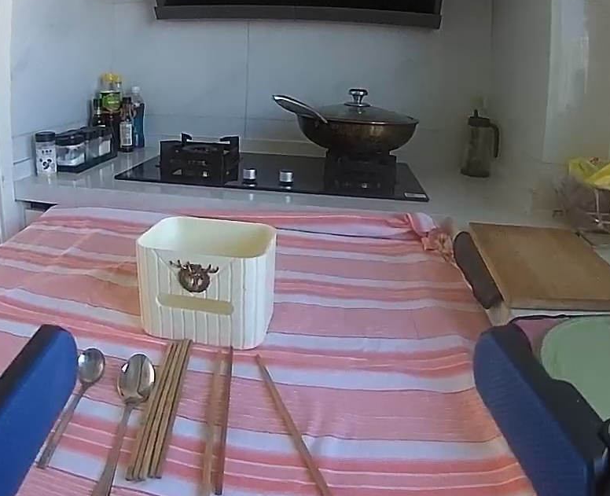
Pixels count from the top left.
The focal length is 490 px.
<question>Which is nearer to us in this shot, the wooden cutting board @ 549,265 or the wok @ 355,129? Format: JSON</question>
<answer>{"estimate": "wooden cutting board"}</answer>
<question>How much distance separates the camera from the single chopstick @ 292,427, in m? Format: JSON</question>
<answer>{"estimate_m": 0.458}</answer>
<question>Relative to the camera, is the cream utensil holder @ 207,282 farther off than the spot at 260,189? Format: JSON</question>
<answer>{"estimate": false}</answer>
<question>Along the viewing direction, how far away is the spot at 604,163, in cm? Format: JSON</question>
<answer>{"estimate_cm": 87.0}</answer>
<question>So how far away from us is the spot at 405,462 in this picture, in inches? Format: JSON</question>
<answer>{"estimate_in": 16.3}</answer>
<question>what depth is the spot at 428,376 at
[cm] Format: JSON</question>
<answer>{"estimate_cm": 54.2}</answer>
